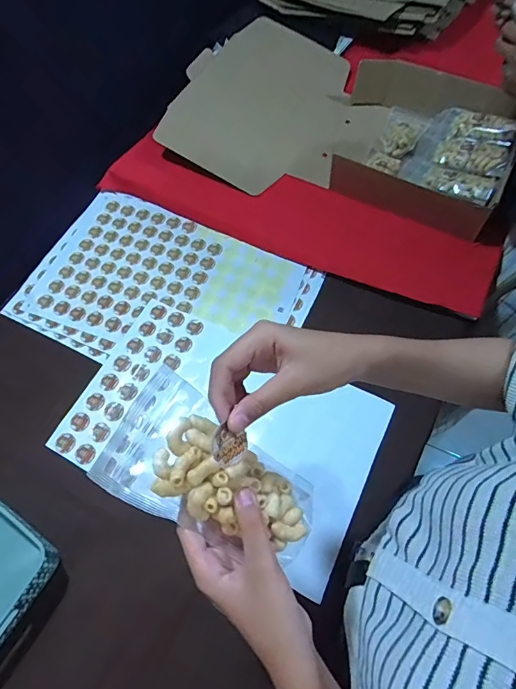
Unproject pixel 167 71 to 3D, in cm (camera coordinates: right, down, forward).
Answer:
(-19.2, -57.7, 89.0)

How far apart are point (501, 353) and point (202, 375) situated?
1.511 feet

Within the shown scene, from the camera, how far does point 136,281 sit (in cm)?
81.8

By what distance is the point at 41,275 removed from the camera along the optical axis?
829mm

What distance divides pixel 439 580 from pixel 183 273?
66.2 centimetres

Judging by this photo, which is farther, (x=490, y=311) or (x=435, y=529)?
(x=490, y=311)

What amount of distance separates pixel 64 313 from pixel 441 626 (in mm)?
743

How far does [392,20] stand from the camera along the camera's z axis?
1052 millimetres

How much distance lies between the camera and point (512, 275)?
0.804 metres

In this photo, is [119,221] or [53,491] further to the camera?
[119,221]

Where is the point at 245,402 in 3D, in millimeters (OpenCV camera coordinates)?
(-9, 41, 295)

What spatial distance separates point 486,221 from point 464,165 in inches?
6.29

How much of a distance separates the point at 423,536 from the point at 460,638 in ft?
0.310

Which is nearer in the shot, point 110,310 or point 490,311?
point 110,310

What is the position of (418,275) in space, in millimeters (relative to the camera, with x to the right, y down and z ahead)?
(397, -169, 1039)

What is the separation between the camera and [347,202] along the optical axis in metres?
0.906

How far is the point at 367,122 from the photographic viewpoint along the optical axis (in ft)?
3.332

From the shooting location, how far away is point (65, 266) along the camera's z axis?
0.837 m

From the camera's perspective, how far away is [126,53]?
84.5 centimetres

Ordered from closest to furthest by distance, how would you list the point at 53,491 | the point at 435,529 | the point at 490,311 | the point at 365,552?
the point at 435,529, the point at 365,552, the point at 53,491, the point at 490,311

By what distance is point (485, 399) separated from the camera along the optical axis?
1.328 feet

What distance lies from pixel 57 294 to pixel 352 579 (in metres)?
0.696

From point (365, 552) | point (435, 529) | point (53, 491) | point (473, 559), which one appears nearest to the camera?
point (473, 559)
